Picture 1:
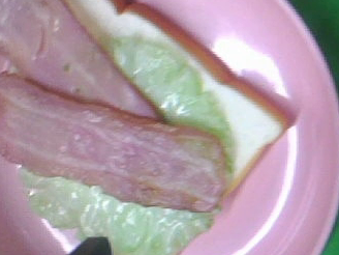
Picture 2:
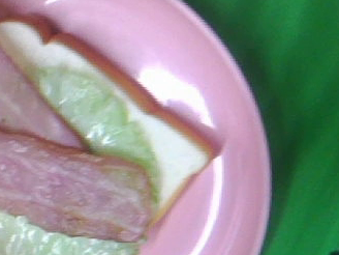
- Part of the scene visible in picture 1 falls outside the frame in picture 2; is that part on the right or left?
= left
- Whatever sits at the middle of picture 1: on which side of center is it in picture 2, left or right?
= left
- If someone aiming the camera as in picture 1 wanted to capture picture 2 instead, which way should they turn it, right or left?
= right
